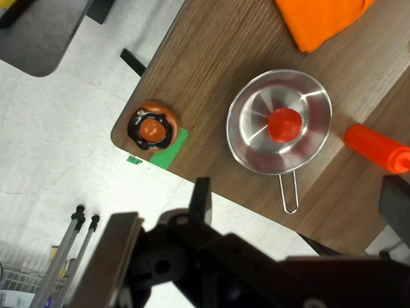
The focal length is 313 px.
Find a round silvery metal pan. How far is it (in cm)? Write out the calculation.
Pixel: (242, 115)
Edges: (257, 173), (300, 71)
Span in pixels = √((300 - 257)² + (173 - 71)²) = 111 px
Real span ≈ 13.8 cm
Depth = focal length · real span / span in pixels = 313 · 13.8 / 111 = 38.9 cm
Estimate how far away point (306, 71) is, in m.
0.39
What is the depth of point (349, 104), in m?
0.42
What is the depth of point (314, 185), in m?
0.47
